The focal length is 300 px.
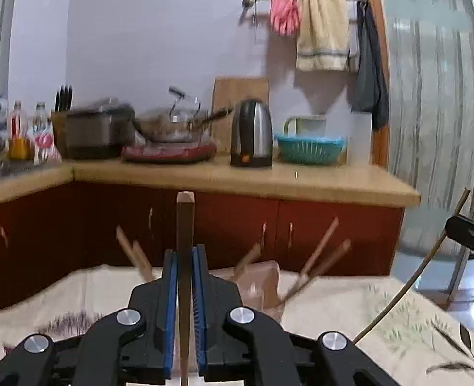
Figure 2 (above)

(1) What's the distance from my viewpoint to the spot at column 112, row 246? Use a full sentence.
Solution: The spot at column 112, row 246 has a depth from the camera of 98.9 cm.
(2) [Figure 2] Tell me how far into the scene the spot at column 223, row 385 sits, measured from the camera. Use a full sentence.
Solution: The depth at the spot at column 223, row 385 is 36.7 cm.
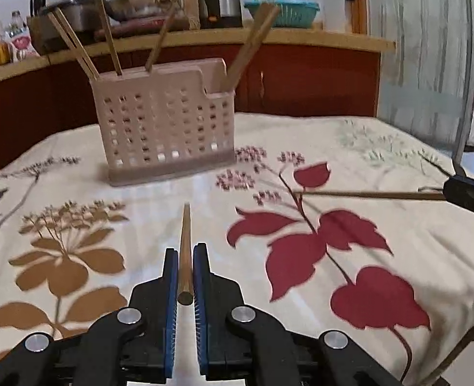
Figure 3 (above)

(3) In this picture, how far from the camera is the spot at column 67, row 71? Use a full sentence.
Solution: The spot at column 67, row 71 has a depth from the camera of 86.6 cm.
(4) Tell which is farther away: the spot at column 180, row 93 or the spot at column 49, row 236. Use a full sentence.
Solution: In terms of distance to the camera, between the spot at column 180, row 93 and the spot at column 49, row 236 the larger belongs to the spot at column 180, row 93.
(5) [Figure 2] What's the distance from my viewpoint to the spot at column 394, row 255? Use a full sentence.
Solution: The camera is separated from the spot at column 394, row 255 by 79.9 cm.
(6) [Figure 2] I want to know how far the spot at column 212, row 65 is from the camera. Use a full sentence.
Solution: From where the picture was taken, the spot at column 212, row 65 is about 131.9 cm away.
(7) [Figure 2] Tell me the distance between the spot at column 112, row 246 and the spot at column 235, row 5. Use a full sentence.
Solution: Measured point to point, the spot at column 112, row 246 and the spot at column 235, row 5 are 120.2 cm apart.
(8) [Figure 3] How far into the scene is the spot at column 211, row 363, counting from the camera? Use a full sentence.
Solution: Measured from the camera, the spot at column 211, row 363 is 6.4 cm away.
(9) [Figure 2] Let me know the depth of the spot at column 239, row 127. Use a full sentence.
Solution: In camera coordinates, the spot at column 239, row 127 has a depth of 94.6 cm.
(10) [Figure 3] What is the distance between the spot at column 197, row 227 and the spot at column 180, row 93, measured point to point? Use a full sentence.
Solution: The actual distance between the spot at column 197, row 227 and the spot at column 180, row 93 is close to 16.6 cm.
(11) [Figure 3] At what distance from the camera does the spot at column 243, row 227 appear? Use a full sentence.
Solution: The spot at column 243, row 227 sits 30.8 cm from the camera.
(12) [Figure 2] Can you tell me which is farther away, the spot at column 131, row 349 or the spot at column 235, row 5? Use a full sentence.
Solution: Comparing how far the spot at column 131, row 349 and the spot at column 235, row 5 are from the camera, the farther is the spot at column 235, row 5.
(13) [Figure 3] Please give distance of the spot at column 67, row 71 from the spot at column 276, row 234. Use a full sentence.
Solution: distance from the spot at column 67, row 71 to the spot at column 276, row 234 is roughly 97.1 cm
